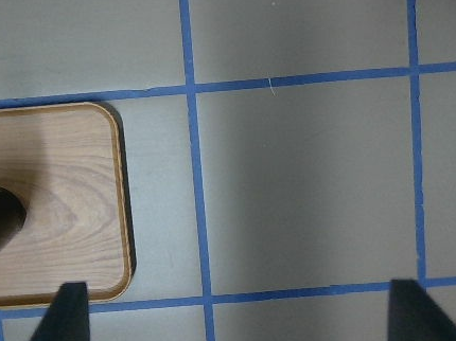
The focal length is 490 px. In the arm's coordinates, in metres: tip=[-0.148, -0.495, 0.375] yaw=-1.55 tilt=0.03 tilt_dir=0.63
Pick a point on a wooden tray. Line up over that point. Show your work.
Wooden tray: at (53, 156)
Where the gripper would land: (214, 139)
Error right in the picture ≈ -0.178 m
Error up in the picture ≈ -0.016 m
Picture right, in the arm's axes = (cos(yaw), sin(yaw)) = (cos(-1.55), sin(-1.55)) = (0.021, -1.000)
Picture up, in the arm's axes = (-sin(yaw), cos(yaw)) = (1.000, 0.021)
Move = error right × picture right + error up × picture up = -0.178 × (0.021, -1.000) + (-0.016) × (1.000, 0.021) = (-0.020, 0.178) m
New position = tip + move = (-0.148, -0.495) + (-0.020, 0.178) = (-0.168, -0.317) m
Distance to move = √((-0.020)² + 0.178²) = 0.179 m
Lined up before the move (within 0.02 m)? 0.179 ≥ 0.02, so no
